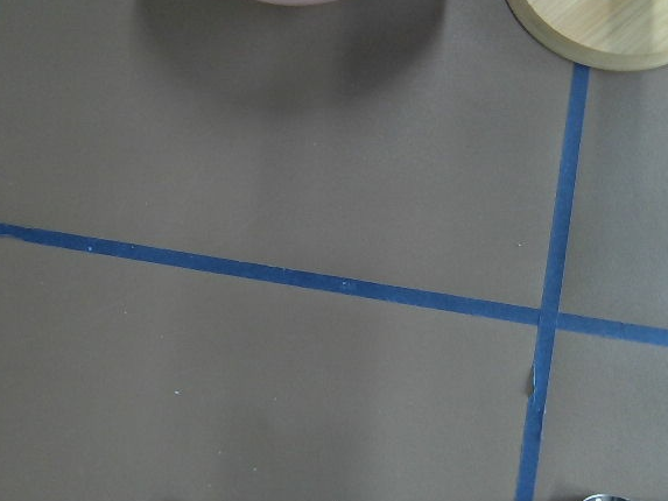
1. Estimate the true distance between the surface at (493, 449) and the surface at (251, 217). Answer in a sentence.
It comes to 204 millimeters.
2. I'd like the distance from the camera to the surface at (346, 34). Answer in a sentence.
The camera is 347 millimeters from the surface at (346, 34).
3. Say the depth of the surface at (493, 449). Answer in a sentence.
I'd estimate 323 millimeters.
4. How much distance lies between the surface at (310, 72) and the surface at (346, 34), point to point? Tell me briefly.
Approximately 34 millimeters.
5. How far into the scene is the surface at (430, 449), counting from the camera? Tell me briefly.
Maybe 325 millimeters.
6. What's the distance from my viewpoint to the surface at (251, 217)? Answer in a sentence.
The depth is 342 millimeters.
